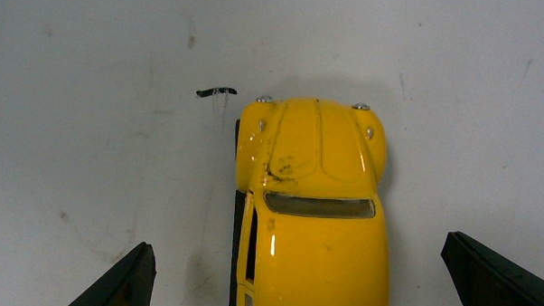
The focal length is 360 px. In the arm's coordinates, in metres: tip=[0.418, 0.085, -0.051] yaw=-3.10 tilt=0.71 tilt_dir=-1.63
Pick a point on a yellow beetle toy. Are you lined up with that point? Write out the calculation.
Yellow beetle toy: pixel (314, 251)
Going straight down, the gripper lands at: (283, 245)
Gap right in the image ≈ 0.007 m
Gap up in the image ≈ -0.001 m
Image right, in the arm's axes = (cos(yaw), sin(yaw)) = (cos(-3.10), sin(-3.10)) = (-0.999, -0.042)
Image up, in the arm's axes = (-sin(yaw), cos(yaw)) = (0.042, -0.999)
Move = gap right * image right + gap up * image up = 0.007 * (-0.999, -0.042) + (-0.001) * (0.042, -0.999) = (-0.007, 0.001) m
Goal = tip + move = (0.418, 0.085) + (-0.007, 0.001) = (0.411, 0.086) m
Length of the move = sqrt((-0.007)^2 + 0.001^2) = 0.007 m
Lined up (within 0.02 m)? 0.007 < 0.02, so yes
